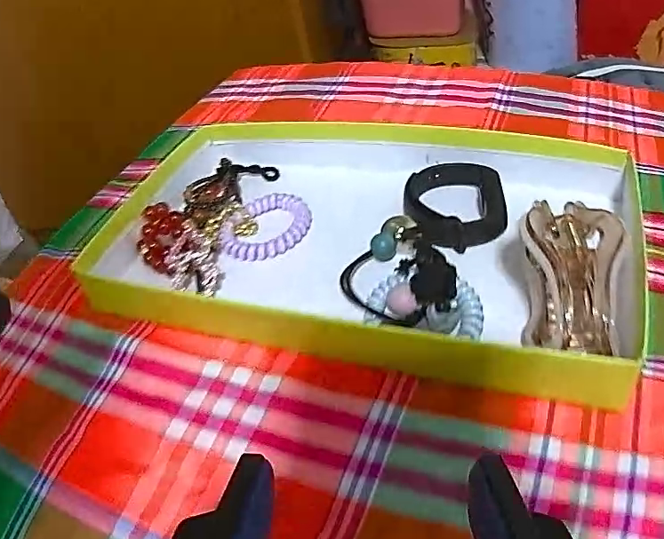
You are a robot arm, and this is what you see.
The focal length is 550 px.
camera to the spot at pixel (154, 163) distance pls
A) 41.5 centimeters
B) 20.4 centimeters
A)
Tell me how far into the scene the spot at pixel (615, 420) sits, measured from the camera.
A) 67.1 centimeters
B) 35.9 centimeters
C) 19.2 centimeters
C)
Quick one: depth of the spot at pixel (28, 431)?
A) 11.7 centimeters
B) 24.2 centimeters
B)
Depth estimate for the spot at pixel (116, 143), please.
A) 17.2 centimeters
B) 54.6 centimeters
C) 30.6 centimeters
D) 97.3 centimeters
D)
